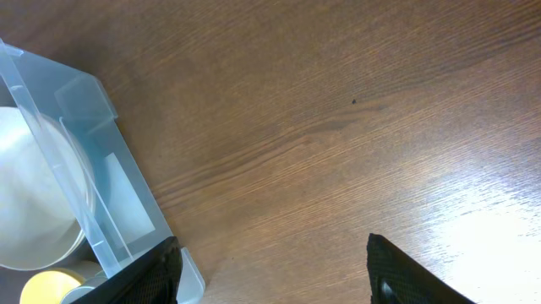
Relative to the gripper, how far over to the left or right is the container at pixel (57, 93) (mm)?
233 mm to the left
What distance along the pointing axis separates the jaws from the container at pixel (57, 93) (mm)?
224 mm
